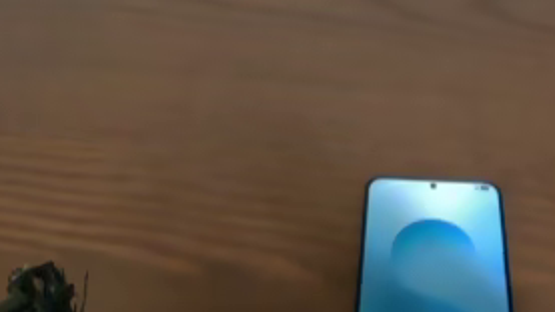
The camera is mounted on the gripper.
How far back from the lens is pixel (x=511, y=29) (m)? 0.459 m
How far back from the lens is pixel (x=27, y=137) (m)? 0.424 m
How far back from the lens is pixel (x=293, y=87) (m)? 0.436 m
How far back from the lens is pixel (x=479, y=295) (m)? 0.314 m
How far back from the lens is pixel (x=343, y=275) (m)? 0.340 m
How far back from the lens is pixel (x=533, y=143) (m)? 0.385 m
